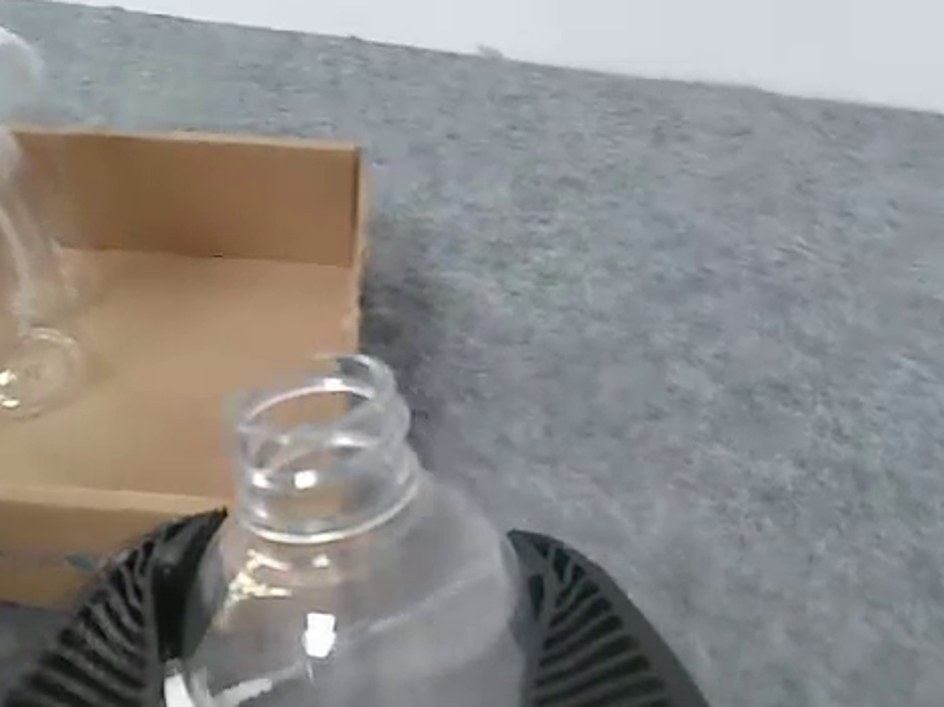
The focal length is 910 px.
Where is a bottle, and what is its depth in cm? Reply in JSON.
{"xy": [353, 669], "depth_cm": 10.7}
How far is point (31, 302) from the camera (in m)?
0.32
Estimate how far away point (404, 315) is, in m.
0.34
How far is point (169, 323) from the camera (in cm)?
33.0
